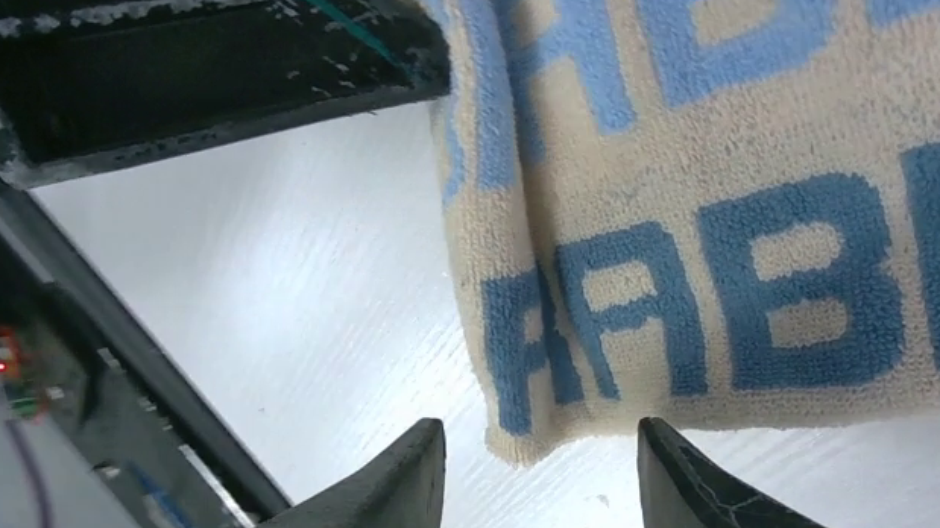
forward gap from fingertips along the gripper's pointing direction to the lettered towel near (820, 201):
19mm
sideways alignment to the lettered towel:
53mm right
